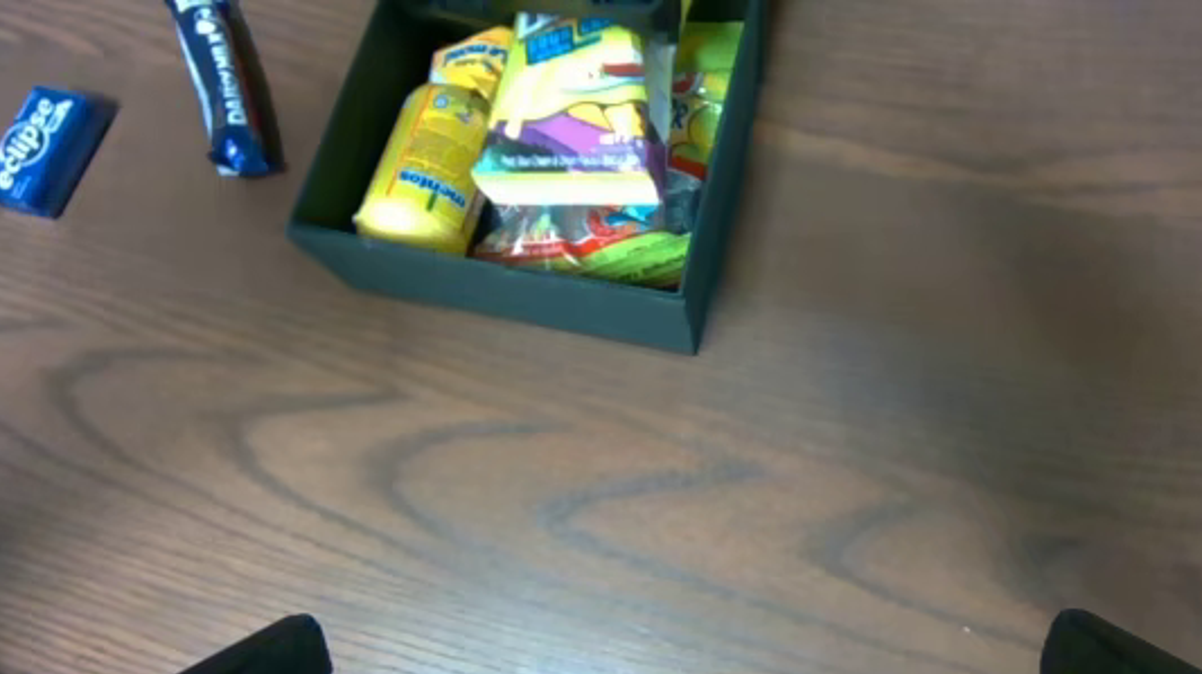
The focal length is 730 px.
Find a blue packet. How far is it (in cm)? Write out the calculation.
Pixel: (62, 122)
Endpoints: (13, 209), (76, 94)
Size in pixels = sqrt((76 - 13)^2 + (209 - 94)^2) = 131 px
Physical size ≈ 8.0 cm
Depth = focal length * physical size / size in pixels = 730 * 8.0 / 131 = 44.6 cm
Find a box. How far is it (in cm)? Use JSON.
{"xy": [614, 312], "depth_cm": 35.4}
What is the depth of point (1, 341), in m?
0.429
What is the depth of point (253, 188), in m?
0.443
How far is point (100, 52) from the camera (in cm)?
47.9
